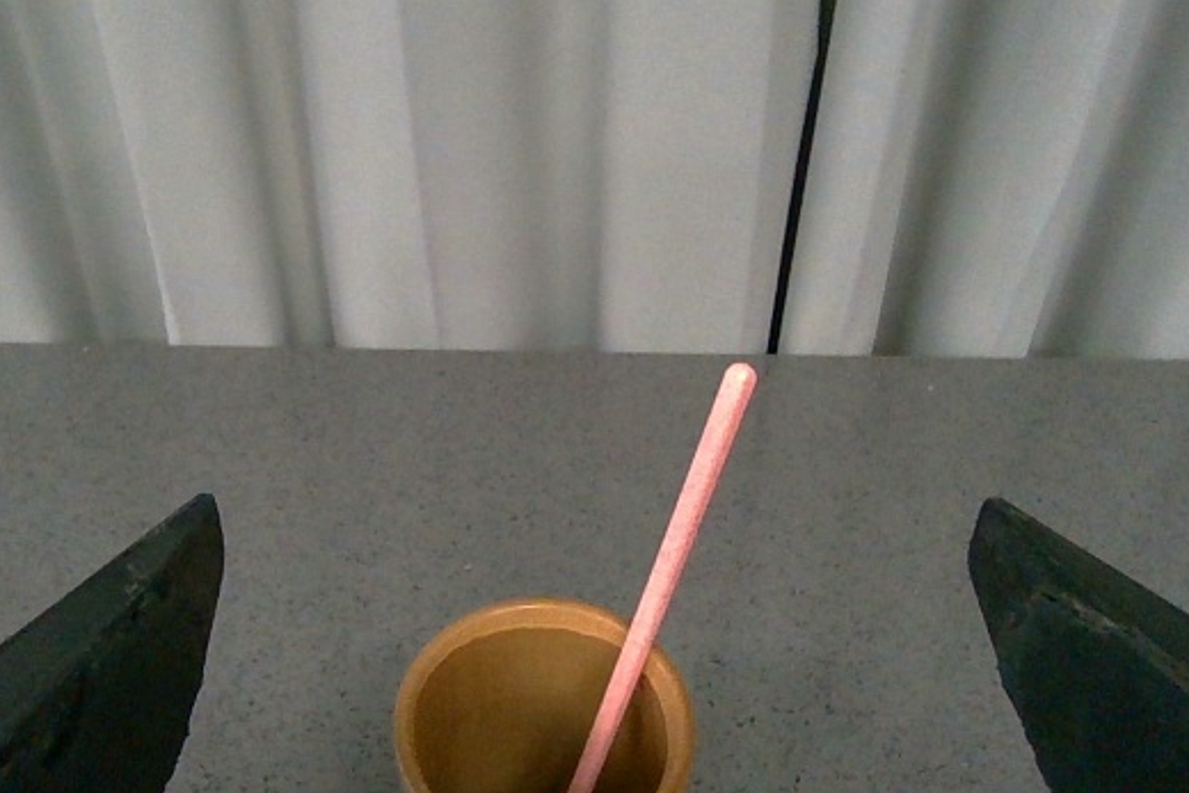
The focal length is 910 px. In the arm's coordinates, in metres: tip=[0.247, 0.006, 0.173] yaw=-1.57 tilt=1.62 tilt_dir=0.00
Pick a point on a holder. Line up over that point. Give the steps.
Holder: at (545, 730)
Spot straight below the gripper: below the image
Gap right in the image ≈ 0.000 m
Gap up in the image ≈ 0.128 m
Image right, in the arm's axes = (cos(yaw), sin(yaw)) = (cos(-1.57), sin(-1.57)) = (0.001, -1.000)
Image up, in the arm's axes = (-sin(yaw), cos(yaw)) = (1.000, 0.001)
Move = gap right * image right + gap up * image up = 0.000 * (0.001, -1.000) + 0.128 * (1.000, 0.001) = (0.128, 0.000) m
New position = tip + move = (0.247, 0.006) + (0.128, 0.000) = (0.375, 0.006) m
Distance to move = sqrt(0.128^2 + 0.000^2) = 0.128 m
Lined up already (within 0.02 m)? 0.128 >= 0.02, so no
